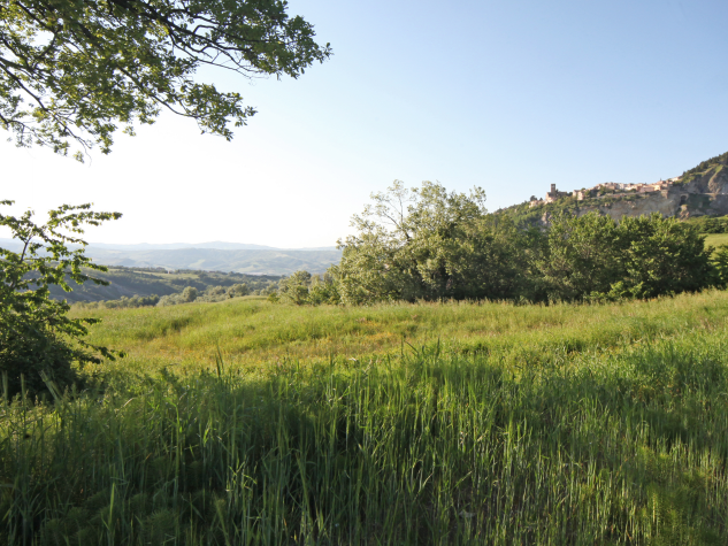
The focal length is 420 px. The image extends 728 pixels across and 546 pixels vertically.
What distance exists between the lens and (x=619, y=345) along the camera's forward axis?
796cm

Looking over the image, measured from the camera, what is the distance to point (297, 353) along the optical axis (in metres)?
10.3

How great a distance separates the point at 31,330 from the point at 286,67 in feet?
18.1

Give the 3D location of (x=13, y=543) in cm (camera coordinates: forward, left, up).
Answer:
(190, 140, -108)

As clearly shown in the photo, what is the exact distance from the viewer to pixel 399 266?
90.3 feet

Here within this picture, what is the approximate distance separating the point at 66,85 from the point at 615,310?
1606 centimetres

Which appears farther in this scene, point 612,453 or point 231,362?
point 231,362

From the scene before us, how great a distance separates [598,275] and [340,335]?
806 inches

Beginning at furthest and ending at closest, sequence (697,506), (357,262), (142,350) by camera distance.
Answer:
1. (357,262)
2. (142,350)
3. (697,506)

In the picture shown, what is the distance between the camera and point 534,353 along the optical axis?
23.8 ft

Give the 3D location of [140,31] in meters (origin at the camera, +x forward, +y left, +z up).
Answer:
(6.75, 3.47, 3.83)

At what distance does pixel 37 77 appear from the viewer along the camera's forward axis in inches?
310

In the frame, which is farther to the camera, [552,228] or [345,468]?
[552,228]

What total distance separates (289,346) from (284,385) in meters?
7.69

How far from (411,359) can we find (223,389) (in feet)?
6.71

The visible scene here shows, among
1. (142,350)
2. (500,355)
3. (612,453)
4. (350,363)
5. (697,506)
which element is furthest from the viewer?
(142,350)

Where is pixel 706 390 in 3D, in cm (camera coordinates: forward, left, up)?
(458, -394, -133)

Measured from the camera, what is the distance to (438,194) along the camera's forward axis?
28.0 metres

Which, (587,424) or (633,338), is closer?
(587,424)

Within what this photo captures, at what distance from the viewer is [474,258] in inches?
995

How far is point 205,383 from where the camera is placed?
3827 millimetres

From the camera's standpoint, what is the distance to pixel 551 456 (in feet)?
9.46

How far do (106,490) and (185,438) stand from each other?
1.99ft
